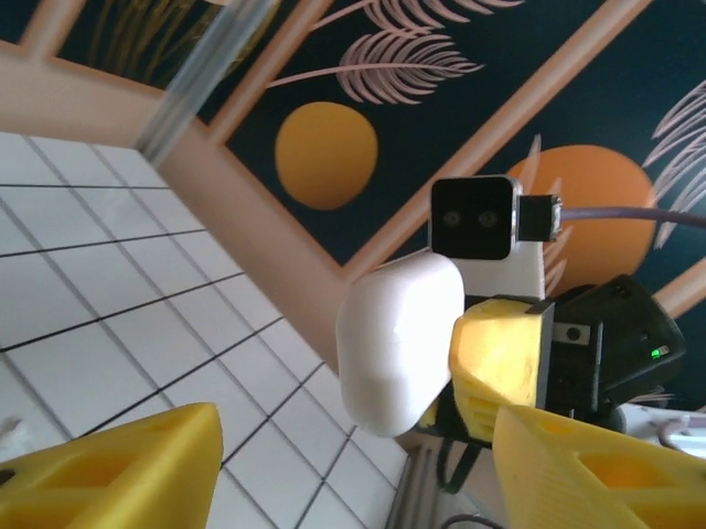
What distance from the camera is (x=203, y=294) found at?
24.23 inches

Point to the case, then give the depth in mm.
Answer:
(399,342), 109 mm

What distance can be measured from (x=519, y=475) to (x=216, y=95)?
811 mm

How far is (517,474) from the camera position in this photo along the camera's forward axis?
83mm

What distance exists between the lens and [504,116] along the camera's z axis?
25.40 inches

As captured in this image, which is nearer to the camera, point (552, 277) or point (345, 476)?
point (345, 476)

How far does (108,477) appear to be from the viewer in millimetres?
69

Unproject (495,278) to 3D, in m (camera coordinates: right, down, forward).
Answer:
(0.073, 0.006, 0.218)

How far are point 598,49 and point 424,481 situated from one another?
0.68m

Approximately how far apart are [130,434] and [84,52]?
671 mm

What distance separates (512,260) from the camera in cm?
21.8

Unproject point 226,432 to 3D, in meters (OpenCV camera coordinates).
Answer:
(-0.135, 0.181, 0.473)

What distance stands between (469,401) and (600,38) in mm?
651

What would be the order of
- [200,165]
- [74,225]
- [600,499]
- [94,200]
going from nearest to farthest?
1. [600,499]
2. [74,225]
3. [94,200]
4. [200,165]

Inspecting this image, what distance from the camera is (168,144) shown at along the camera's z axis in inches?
31.41

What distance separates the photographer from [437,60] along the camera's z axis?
2.159ft

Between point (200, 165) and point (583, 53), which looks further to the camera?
point (200, 165)

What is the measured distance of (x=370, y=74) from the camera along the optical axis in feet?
2.26
